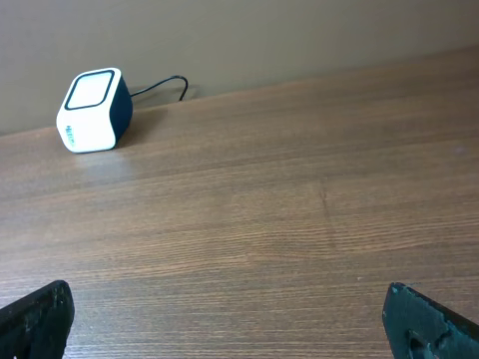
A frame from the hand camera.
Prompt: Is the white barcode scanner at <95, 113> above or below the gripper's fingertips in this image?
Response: above

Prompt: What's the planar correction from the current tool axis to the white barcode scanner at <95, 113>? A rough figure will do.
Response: left by 20 centimeters; down by 4 centimeters

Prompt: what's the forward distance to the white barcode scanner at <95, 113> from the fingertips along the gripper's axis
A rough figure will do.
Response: roughly 39 centimeters

